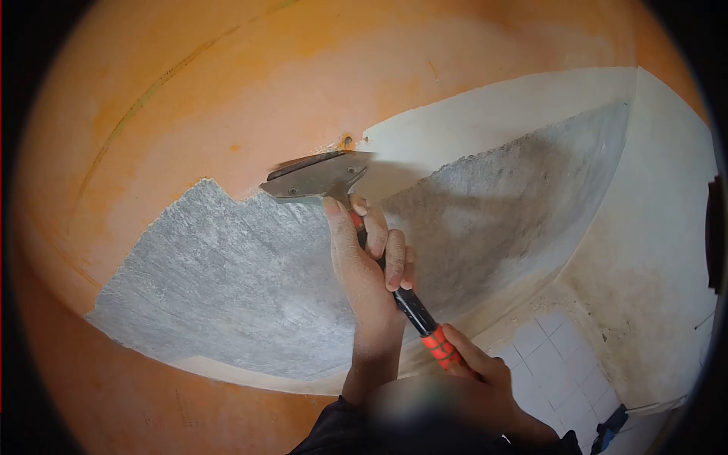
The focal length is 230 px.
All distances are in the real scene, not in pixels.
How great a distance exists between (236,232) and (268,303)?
0.567 feet

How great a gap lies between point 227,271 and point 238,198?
0.420ft

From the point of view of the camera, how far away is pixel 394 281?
0.638ft

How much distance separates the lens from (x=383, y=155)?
253 millimetres

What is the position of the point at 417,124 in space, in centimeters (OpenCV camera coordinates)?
(5.5, -12.5, 23.8)

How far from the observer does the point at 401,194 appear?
1.009 feet

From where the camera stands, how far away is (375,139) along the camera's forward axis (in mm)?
238

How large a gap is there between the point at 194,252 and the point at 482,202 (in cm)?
46.2

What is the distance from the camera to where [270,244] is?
28.6 centimetres

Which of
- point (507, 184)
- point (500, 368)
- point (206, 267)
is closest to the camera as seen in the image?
point (500, 368)

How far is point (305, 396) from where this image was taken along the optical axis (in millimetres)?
984

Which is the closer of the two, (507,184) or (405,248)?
(405,248)

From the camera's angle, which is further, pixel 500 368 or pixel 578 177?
pixel 578 177

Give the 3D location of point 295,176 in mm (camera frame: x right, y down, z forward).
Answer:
(-68, -55, 209)

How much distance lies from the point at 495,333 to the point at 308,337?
1829 millimetres

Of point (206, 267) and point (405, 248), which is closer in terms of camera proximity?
point (405, 248)

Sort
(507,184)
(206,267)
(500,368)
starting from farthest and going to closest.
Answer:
(507,184) → (206,267) → (500,368)

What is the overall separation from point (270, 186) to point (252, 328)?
0.34 metres

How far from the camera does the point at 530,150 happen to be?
1.084ft

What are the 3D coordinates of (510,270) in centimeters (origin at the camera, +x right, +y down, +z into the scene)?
(51.3, 12.8, 72.6)

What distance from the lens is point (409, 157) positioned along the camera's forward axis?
266mm

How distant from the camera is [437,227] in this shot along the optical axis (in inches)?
15.10

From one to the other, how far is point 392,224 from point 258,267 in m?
0.20
